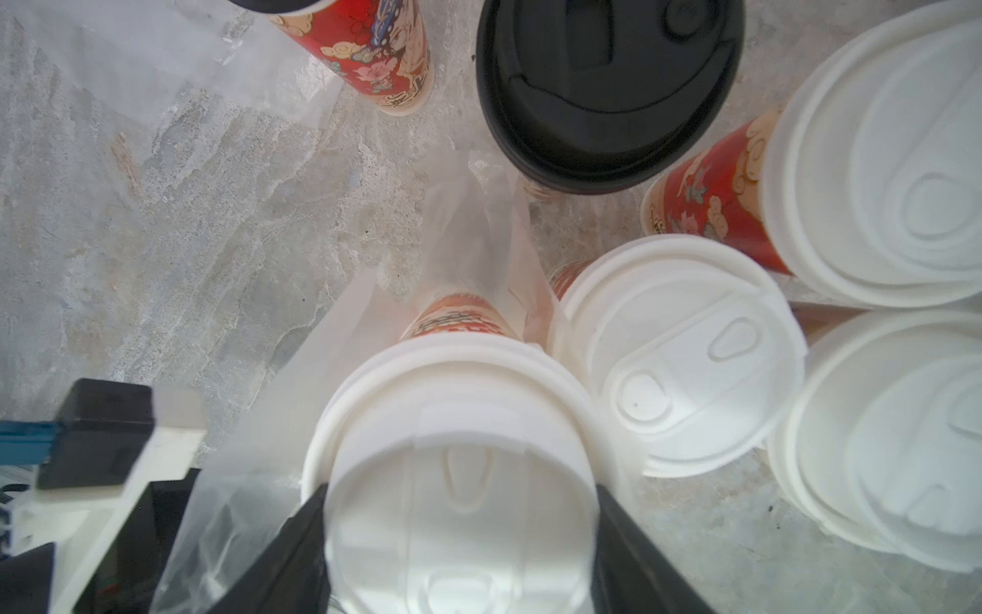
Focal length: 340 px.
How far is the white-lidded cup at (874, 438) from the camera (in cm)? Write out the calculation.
Actual size: about 8.3 cm
Edge pixels: (874, 312), (874, 548)
Apparent size = 548 - 312 = 236 px
Distance from the camera = focal length * actual size / apparent size = 340 * 8.3 / 236 = 12.0 cm
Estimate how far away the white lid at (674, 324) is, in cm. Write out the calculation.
Actual size: about 8.4 cm
Edge pixels: (622, 246), (754, 445)
Apparent size = sqrt((754 - 622)^2 + (445 - 246)^2) = 239 px
Distance from the camera = focal length * actual size / apparent size = 340 * 8.4 / 239 = 11.9 cm
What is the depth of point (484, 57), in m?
0.129
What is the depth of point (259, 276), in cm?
33.2
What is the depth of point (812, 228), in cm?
11.9
